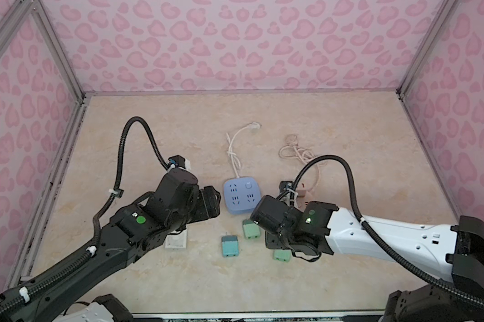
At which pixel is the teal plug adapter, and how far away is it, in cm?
(230, 245), 86.2 cm
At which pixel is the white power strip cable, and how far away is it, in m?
(254, 125), 1.112 m
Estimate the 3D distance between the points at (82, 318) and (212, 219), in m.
0.287
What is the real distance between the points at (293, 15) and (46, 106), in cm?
82.3
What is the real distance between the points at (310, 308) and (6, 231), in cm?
78.6
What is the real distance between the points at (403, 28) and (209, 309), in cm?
98.8
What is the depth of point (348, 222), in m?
0.549
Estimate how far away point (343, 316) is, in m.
0.776
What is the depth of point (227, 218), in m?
0.929
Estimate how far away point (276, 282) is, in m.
0.823
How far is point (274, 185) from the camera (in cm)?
99.2
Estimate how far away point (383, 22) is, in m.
1.053
